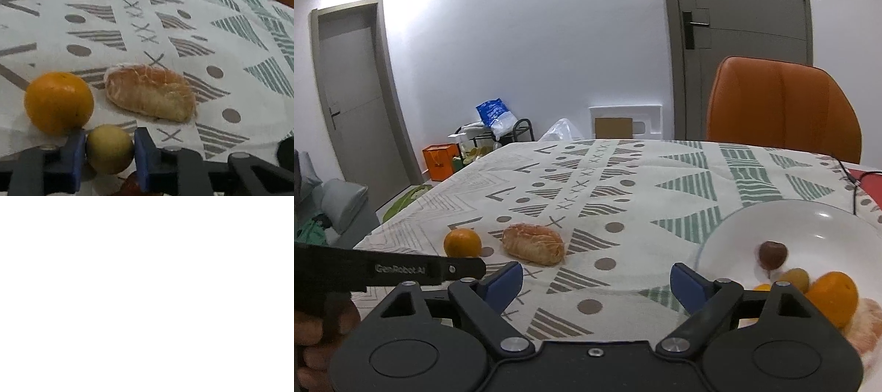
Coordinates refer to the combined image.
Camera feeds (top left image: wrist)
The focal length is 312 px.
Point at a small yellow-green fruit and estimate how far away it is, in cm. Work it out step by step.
Location: (108, 148)
Endpoints: (110, 124), (110, 174)
Size in the image = 174 − 124 = 50 px
True size ≈ 2.3 cm
Depth = focal length × true size / size in the image = 312 × 2.3 / 50 = 14.4 cm
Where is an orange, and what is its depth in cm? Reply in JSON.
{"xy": [59, 103], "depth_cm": 16.0}
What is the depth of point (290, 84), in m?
0.300
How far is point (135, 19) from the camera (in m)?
0.296
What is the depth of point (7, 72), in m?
0.195
